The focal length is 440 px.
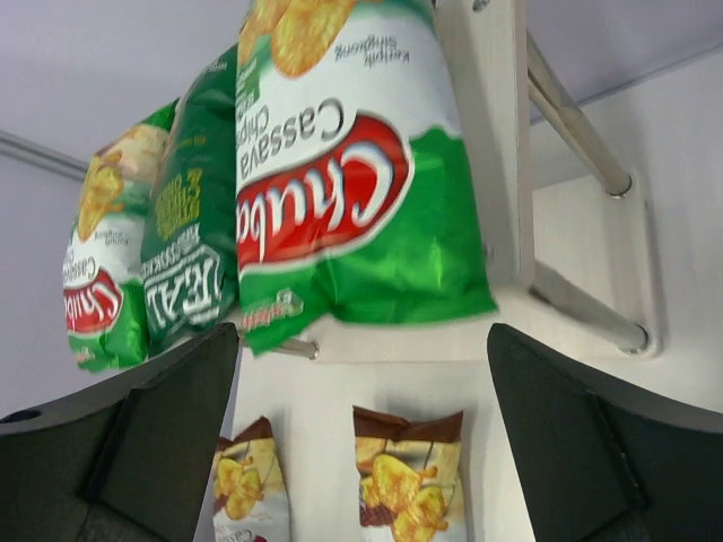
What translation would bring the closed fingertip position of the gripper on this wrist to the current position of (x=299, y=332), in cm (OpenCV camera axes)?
(-3.6, 1.3, 10.1)

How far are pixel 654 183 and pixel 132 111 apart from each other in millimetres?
711

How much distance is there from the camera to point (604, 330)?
13.06 inches

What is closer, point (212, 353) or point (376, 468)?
point (212, 353)

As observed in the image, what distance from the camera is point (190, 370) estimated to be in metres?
0.11

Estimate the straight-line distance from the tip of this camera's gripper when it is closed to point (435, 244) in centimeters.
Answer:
5.1

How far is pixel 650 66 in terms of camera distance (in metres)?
0.52

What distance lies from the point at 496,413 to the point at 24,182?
85.8cm

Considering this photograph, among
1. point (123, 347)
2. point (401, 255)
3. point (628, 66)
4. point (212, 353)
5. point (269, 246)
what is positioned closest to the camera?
point (212, 353)

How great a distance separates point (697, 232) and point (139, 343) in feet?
1.84

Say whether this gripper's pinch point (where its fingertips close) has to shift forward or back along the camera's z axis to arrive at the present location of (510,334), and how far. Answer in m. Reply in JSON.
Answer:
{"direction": "back", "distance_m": 0.021}

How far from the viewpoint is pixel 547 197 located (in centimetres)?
50.9

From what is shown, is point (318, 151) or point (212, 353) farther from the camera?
point (318, 151)

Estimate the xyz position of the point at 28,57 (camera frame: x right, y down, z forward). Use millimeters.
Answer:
(-436, -284, 567)

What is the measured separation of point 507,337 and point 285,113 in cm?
16.4

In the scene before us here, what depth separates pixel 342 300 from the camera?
8.58 inches

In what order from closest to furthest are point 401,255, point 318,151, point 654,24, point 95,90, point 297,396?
point 401,255 < point 318,151 < point 654,24 < point 95,90 < point 297,396

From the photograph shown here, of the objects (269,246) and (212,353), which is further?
(269,246)

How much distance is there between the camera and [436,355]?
55.7 centimetres

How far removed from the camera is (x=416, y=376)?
2.129ft

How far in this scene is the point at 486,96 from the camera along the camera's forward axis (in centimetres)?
24.0

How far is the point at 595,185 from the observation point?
0.47 meters

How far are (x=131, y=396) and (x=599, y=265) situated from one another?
0.46 m

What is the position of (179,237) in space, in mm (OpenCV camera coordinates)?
(-138, -28, 326)

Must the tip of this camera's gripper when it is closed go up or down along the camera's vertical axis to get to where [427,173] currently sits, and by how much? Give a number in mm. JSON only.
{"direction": "up", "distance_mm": 62}

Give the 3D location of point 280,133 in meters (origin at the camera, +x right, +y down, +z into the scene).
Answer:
(-0.044, -0.073, 0.228)

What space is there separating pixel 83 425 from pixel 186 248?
0.27 m
